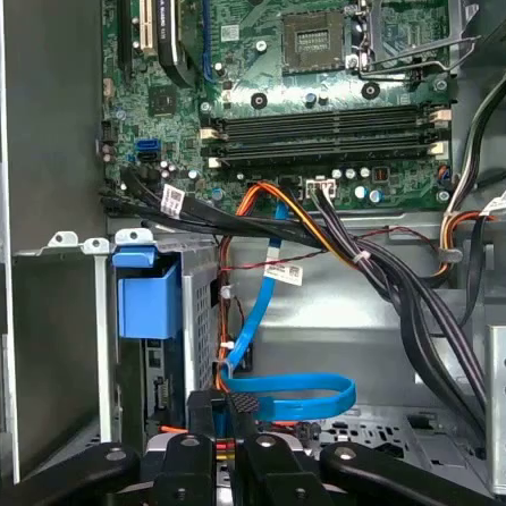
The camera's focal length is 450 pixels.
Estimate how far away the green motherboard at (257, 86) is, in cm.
31.5
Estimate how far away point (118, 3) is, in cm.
33.9
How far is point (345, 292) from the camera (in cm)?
32.8
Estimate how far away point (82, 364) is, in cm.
30.8
